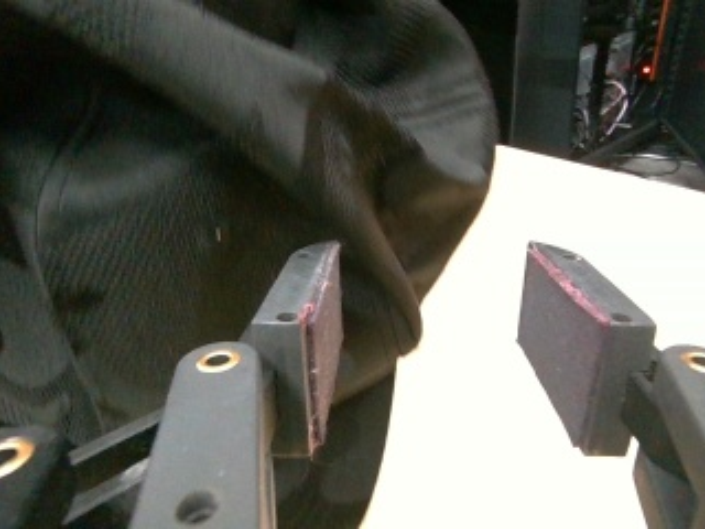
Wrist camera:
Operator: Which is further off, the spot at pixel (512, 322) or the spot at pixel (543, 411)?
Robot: the spot at pixel (512, 322)
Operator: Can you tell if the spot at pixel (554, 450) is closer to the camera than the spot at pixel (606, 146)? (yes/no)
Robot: yes
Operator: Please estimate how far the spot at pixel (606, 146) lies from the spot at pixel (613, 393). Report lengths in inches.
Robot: 81.0 inches
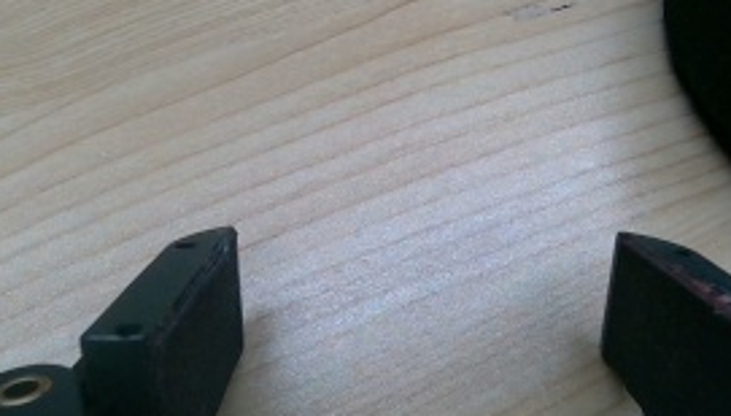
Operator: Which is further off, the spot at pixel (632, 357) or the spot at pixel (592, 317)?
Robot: the spot at pixel (592, 317)
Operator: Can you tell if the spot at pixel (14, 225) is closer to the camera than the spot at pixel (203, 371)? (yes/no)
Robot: no
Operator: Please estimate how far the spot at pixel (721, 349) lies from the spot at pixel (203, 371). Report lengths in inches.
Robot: 2.8 inches
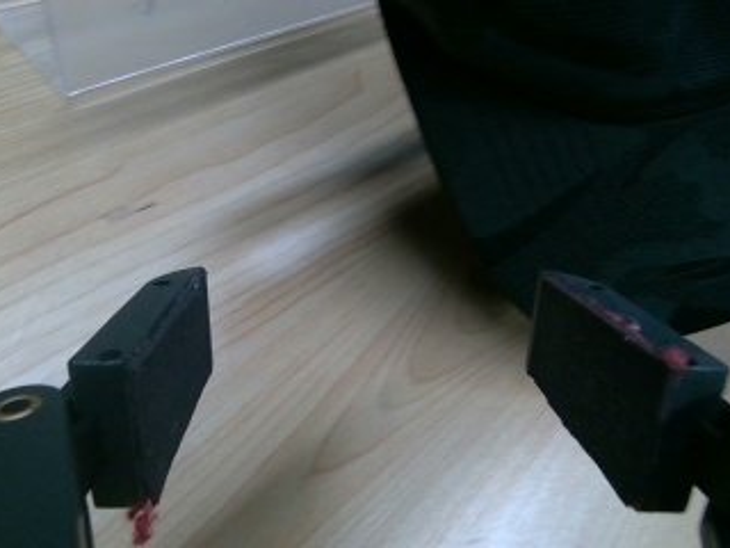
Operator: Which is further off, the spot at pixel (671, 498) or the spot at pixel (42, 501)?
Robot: the spot at pixel (671, 498)
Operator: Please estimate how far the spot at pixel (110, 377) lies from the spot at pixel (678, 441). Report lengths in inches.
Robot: 3.4 inches
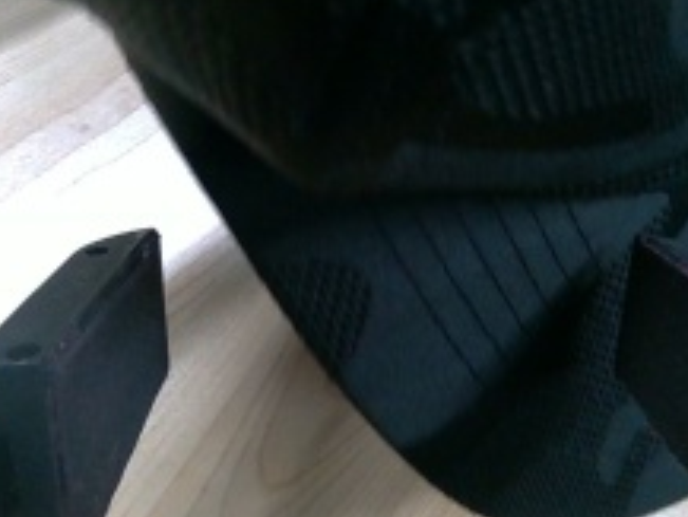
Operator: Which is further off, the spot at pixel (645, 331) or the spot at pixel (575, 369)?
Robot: the spot at pixel (575, 369)
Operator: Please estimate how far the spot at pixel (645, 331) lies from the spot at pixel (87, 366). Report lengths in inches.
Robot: 3.0 inches
